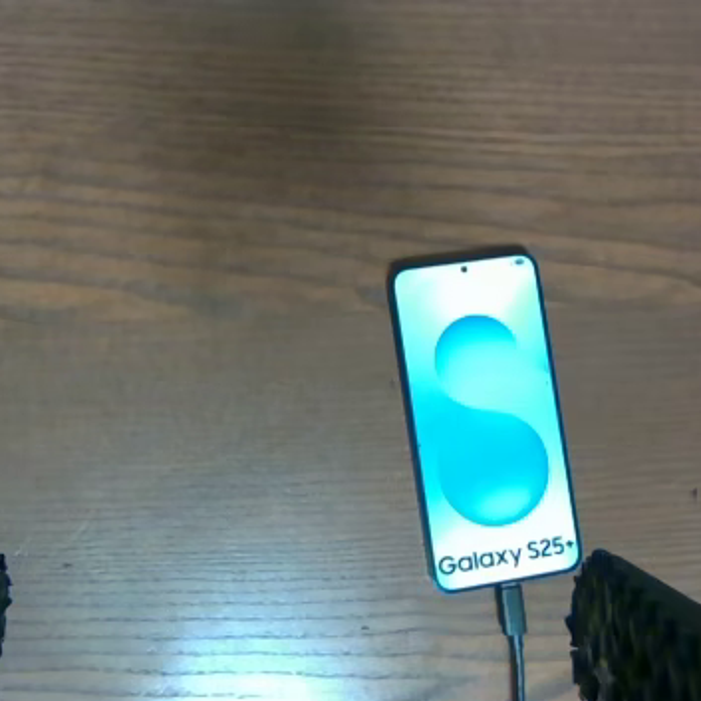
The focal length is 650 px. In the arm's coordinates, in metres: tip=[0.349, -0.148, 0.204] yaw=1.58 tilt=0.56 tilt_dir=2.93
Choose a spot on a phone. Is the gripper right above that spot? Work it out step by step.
Phone: pixel (463, 296)
Where the gripper would land: (232, 468)
Error right in the picture: about 0.110 m
Error up in the picture: about 0.083 m
Picture right, in the arm's axes = (cos(yaw), sin(yaw)) = (cos(1.58), sin(1.58)) = (-0.009, 1.000)
Picture up, in the arm's axes = (-sin(yaw), cos(yaw)) = (-1.000, -0.009)
Move = error right * picture right + error up * picture up = 0.110 * (-0.009, 1.000) + 0.083 * (-1.000, -0.009) = (-0.084, 0.109) m
Target = tip + move = (0.349, -0.148) + (-0.084, 0.109) = (0.265, -0.039) m
Length of the move = sqrt((-0.084)^2 + 0.109^2) = 0.138 m
Lined up (within 0.02 m)? 0.138 >= 0.02, so no
